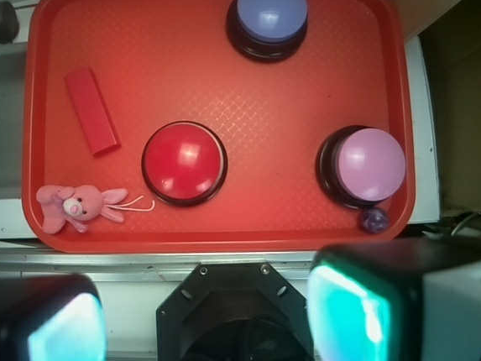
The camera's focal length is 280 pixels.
**If the image is read out row by row starting from the top, is the red button near 184,163 reached before the lavender button near 267,13?
A: no B: yes**
A

**If you flipped this picture across its horizontal axis, on which side of the pink plush bunny would the pink button near 372,163 be: right or left?
A: right B: left**
A

**If I put my fingers on the right side of the pink button near 372,163, from the camera's view, are they between the pink button near 372,163 and the lavender button near 267,13?
A: no B: yes**
A

**Suppose an object were set at the exact midpoint of the red block near 91,111 and the lavender button near 267,13. Would it show up right of the red block near 91,111 in the image?
A: no B: yes**
B

**Using screen coordinates where y increases downward, is the dy needed to move a cursor from the red button near 184,163 to the lavender button near 267,13 negative or positive?
A: negative B: positive**
A

